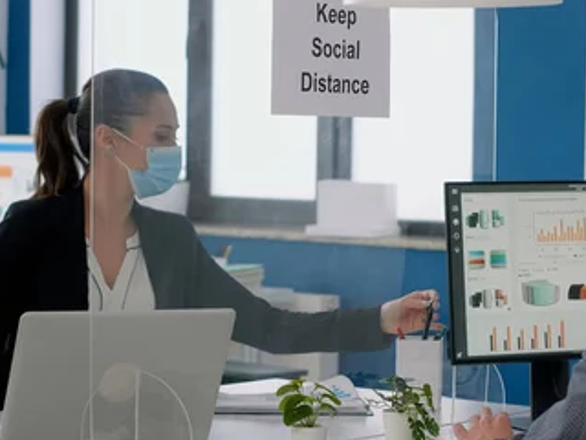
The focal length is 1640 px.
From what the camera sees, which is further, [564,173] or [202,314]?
[564,173]

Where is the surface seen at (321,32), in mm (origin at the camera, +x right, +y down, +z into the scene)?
(52, -342, 3000)

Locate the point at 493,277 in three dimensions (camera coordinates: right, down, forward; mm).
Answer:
(342, 98, 2793)

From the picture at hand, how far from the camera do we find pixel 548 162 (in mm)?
4805

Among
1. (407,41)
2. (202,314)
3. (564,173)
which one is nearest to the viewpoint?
(202,314)

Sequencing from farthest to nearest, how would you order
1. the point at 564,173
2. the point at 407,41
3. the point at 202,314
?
1. the point at 564,173
2. the point at 407,41
3. the point at 202,314

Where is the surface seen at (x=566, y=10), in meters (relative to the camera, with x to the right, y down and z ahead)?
(0.79, -0.60, 4.72)

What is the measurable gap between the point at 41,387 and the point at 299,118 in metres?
0.75

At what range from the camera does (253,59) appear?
2.93 meters

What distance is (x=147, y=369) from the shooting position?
8.41 ft

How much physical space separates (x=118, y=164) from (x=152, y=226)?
0.12 m

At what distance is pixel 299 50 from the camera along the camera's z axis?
2961 mm

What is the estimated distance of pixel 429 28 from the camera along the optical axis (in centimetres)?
317

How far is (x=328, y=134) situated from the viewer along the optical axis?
303cm

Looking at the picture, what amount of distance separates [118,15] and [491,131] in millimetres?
987

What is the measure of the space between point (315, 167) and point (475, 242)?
1.25 feet

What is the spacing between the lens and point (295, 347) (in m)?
3.01

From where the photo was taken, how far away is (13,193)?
553 centimetres

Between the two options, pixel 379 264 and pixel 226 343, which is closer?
pixel 226 343

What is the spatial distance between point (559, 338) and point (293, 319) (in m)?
0.49

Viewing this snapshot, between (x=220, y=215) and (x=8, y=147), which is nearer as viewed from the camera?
(x=220, y=215)

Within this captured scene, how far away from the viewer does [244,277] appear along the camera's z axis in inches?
115

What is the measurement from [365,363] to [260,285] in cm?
27
